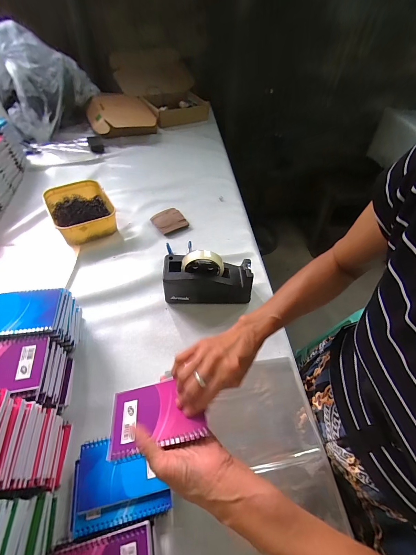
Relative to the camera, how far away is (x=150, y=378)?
50.1cm

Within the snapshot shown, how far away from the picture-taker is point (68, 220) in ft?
2.362

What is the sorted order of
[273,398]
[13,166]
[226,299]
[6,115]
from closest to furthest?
1. [273,398]
2. [226,299]
3. [13,166]
4. [6,115]

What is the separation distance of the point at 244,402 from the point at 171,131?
4.226 ft

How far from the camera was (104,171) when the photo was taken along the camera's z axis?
99.4cm

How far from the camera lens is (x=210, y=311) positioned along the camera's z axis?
60.6cm

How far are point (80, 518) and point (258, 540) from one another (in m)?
0.260

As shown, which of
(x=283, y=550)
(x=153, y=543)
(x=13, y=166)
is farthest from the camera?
(x=13, y=166)

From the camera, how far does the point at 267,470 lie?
40.9 cm

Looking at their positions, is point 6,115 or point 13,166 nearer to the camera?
point 13,166

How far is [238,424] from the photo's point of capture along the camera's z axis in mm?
448

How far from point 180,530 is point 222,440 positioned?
125mm

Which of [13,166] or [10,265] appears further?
[13,166]

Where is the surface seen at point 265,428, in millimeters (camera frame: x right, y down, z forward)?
(102, 266, 447)

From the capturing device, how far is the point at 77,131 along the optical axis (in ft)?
3.810

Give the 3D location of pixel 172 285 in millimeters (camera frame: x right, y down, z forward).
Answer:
(-77, 17, 547)

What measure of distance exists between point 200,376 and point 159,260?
43.6 cm

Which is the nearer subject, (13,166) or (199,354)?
(199,354)

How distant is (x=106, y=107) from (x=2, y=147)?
1.772 ft

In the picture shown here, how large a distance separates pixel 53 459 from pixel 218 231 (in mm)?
641

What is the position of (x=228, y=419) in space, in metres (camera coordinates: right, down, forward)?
(0.036, 0.252, 0.451)

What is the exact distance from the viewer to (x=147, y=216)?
32.95 inches

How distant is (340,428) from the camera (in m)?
0.358
